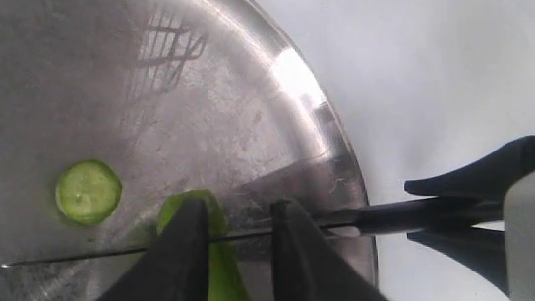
<question>From the camera's view, if the gripper moved a little rightward, would the space between it and the vegetable at (x=89, y=187) get smaller or larger?</question>
<answer>larger</answer>
<question>Want the vegetable at (x=89, y=187) closer to the image centre? Push it from which side, right or left?</question>
<answer>left</answer>
